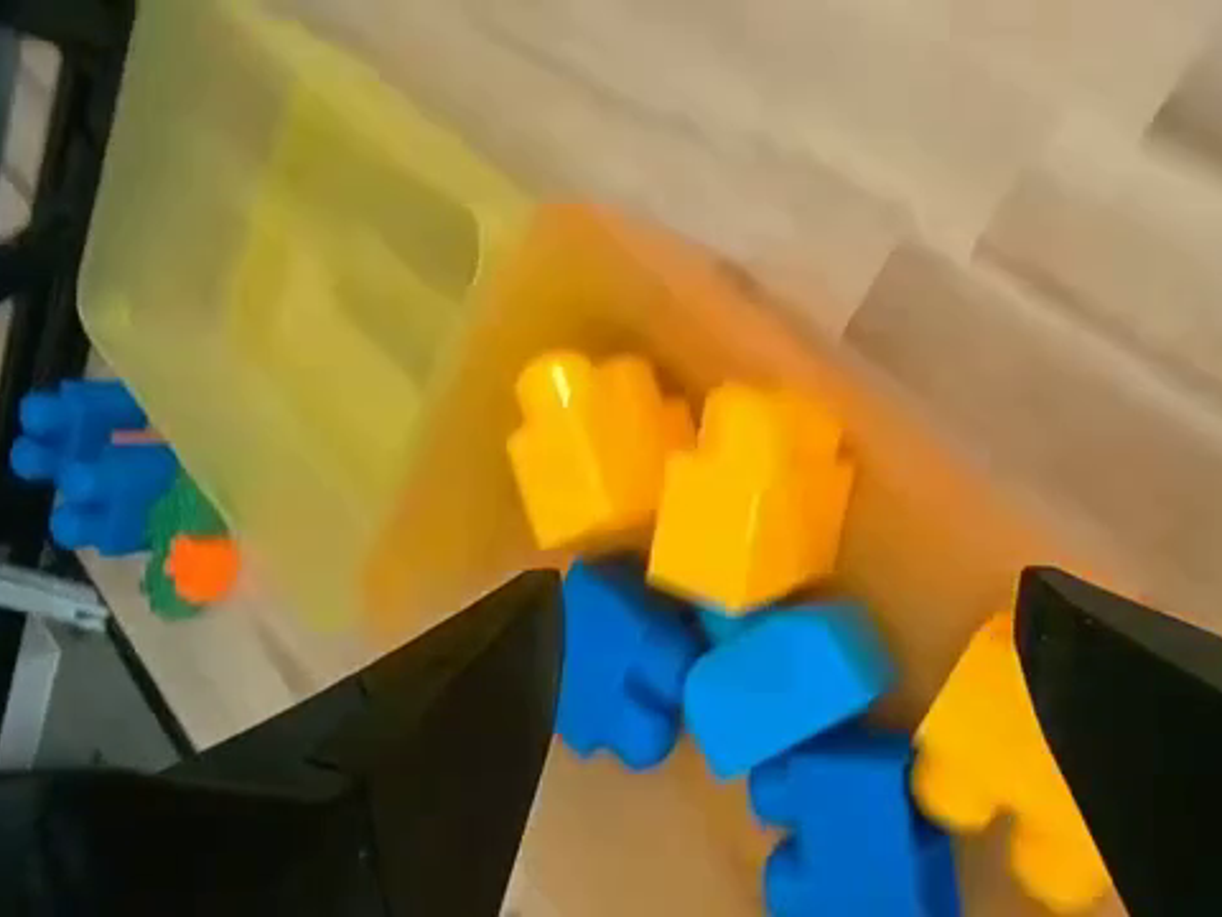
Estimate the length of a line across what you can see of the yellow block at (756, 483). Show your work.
Physical size ≈ 5.9 cm
Edges: (728, 612), (777, 393)
Apparent size = √((777 − 728)² + (612 − 393)²) = 224 px
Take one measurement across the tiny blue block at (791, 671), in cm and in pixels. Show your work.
Physical size ≈ 6.7 cm
Edges: (687, 726), (871, 631)
Apparent size = √((871 − 687)² + (726 − 631)²) = 207 px
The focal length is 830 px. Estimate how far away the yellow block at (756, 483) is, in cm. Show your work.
Depth = focal length × physical size ÷ apparent size = 830 × 5.9 ÷ 224 = 21.9 cm
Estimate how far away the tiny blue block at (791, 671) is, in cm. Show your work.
Depth = focal length × physical size ÷ apparent size = 830 × 6.7 ÷ 207 = 26.9 cm
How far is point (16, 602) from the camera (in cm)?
56.9
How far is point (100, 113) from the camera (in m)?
0.495
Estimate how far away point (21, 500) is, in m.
0.606
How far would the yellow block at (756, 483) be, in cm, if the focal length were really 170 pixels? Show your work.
Depth = focal length × physical size ÷ apparent size = 170 × 5.9 ÷ 224 = 4.5 cm
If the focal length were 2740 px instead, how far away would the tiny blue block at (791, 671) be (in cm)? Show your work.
Depth = focal length × physical size ÷ apparent size = 2740 × 6.7 ÷ 207 = 88.7 cm
